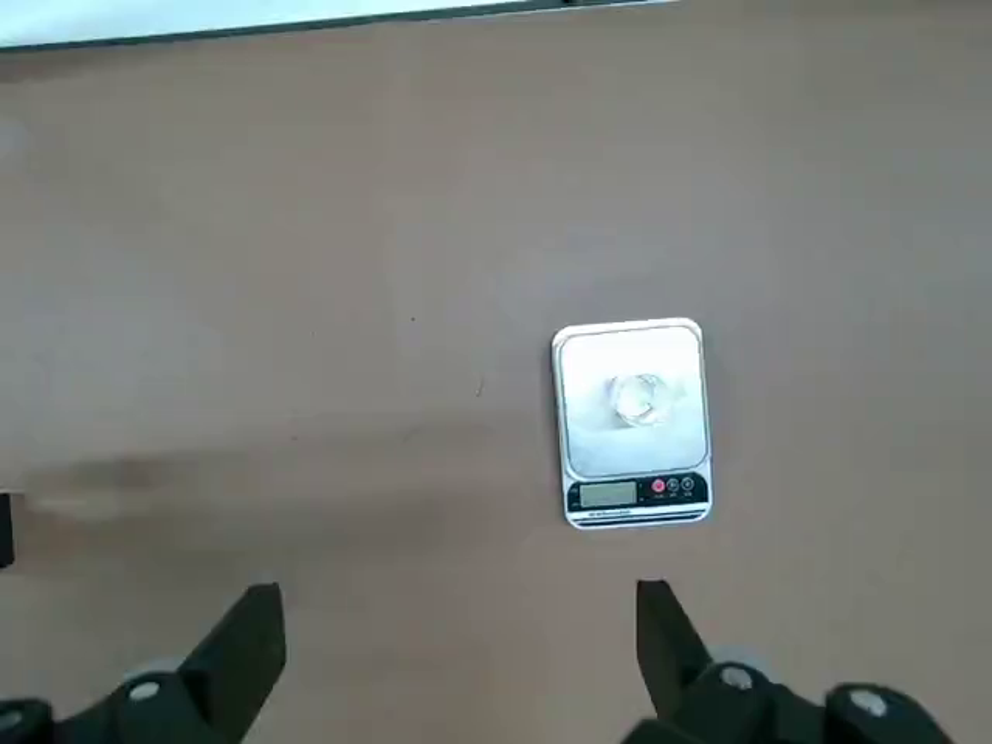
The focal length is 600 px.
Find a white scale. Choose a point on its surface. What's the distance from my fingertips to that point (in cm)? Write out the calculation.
Where the fingertips would meet: pixel (465, 585), depth ≈ 15.6 cm
White scale: pixel (628, 378), depth ≈ 58.0 cm
Forward = object depth − fingertip depth = 58.0 − 15.6 = 42.4 cm
Right of the fingertips ≈ 13.4 cm
Down from the fingertips ≈ -5.1 cm
Straight-line distance = √(forward² + right² + down²) = √(42.4² + 13.4² + (-5.1)²) = 44.8 cm
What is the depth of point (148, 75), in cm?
60.7
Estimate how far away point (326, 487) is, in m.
0.620
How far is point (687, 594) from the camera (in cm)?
61.6
